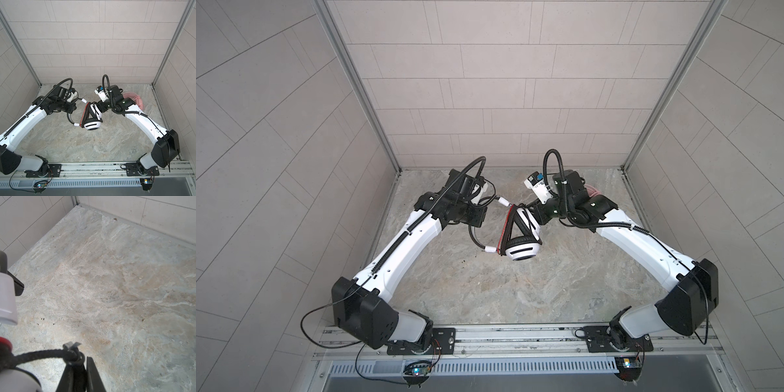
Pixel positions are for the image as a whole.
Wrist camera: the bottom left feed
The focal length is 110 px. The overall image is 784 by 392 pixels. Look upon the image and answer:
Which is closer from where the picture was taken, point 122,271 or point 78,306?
point 78,306

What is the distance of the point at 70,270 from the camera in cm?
44.3

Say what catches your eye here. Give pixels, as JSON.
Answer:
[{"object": "thin black cable", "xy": [44, 354]}]

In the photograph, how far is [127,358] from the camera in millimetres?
297

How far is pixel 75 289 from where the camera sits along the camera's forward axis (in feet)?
1.322

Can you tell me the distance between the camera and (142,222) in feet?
1.651

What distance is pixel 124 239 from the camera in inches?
18.52

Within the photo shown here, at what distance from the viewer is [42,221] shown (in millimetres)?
582

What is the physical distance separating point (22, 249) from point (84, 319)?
52.7 centimetres

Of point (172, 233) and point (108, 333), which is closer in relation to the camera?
point (108, 333)

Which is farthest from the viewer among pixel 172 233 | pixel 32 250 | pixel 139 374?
pixel 32 250

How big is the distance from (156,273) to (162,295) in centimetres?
7.1

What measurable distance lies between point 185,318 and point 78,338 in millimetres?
293

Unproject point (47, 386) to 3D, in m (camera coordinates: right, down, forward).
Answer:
(-0.145, 0.247, 0.280)

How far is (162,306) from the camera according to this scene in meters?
0.346

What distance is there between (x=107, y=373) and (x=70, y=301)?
23.1cm

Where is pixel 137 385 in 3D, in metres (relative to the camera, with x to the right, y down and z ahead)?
(0.093, 0.207, 0.271)

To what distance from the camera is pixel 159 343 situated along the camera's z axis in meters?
0.307
